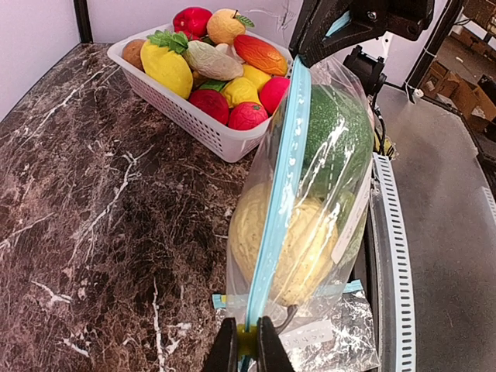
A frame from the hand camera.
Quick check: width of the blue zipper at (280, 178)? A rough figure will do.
Best guess: 1 centimetre.

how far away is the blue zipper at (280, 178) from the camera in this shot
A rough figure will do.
It's roughly 11 centimetres from the lens.

